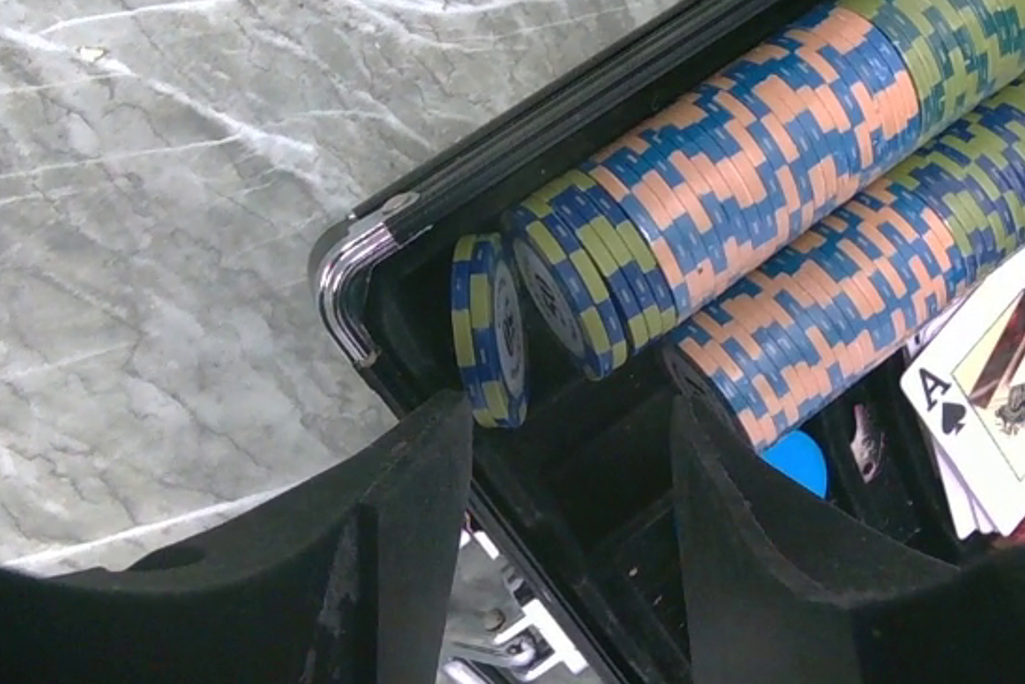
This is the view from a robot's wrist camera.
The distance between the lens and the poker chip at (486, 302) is 150 millimetres.
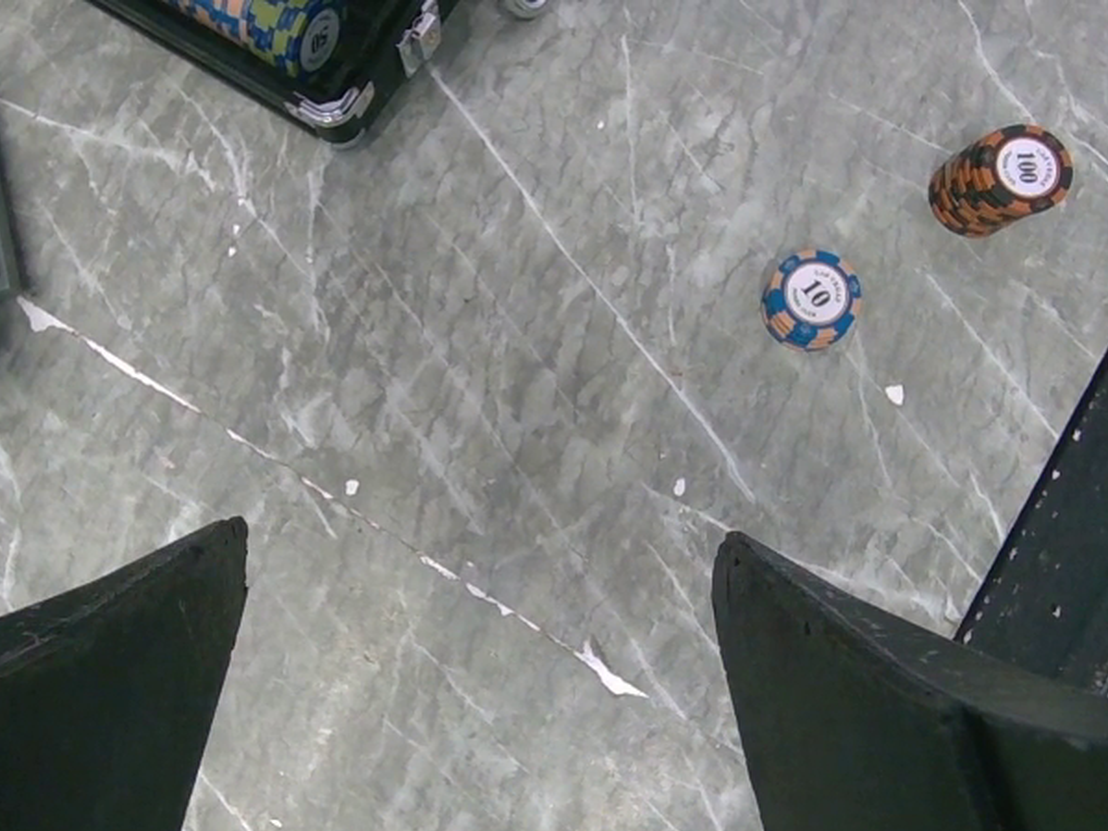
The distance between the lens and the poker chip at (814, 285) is 349 millimetres.
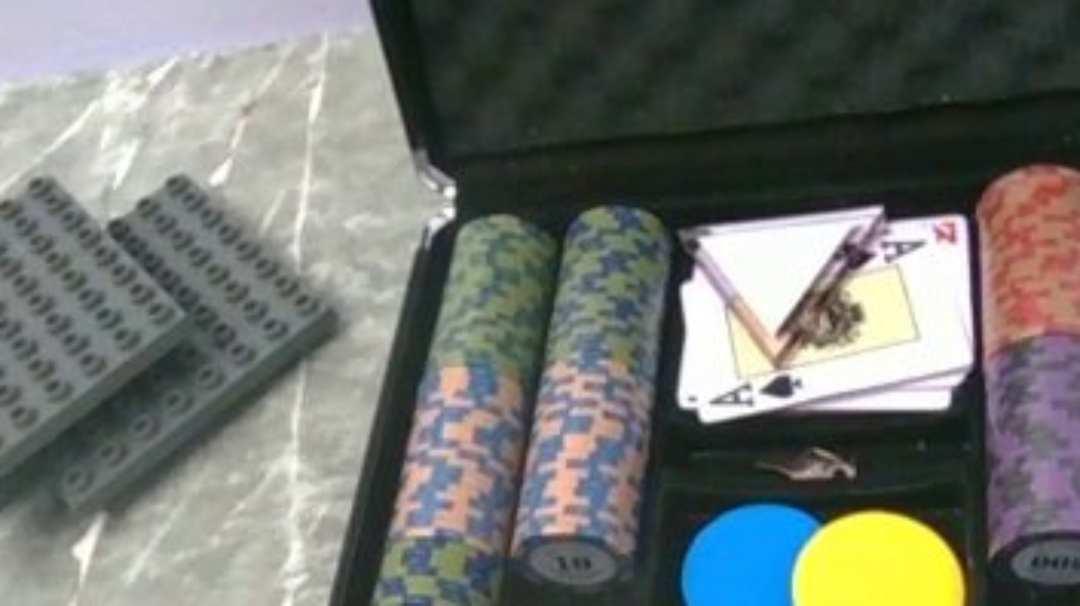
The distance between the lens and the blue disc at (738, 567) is 421 millimetres.
